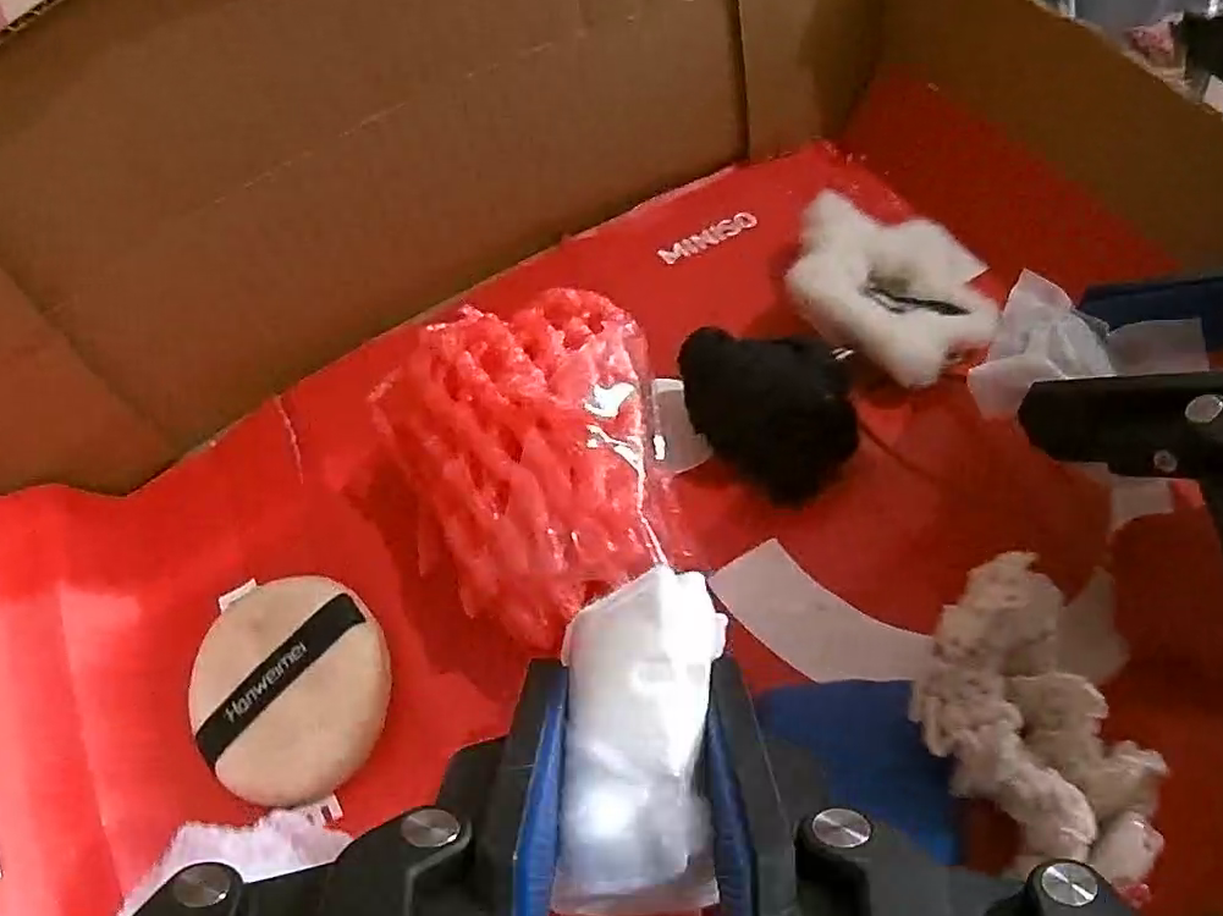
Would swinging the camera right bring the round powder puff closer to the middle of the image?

no

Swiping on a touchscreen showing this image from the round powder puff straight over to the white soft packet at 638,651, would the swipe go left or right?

right

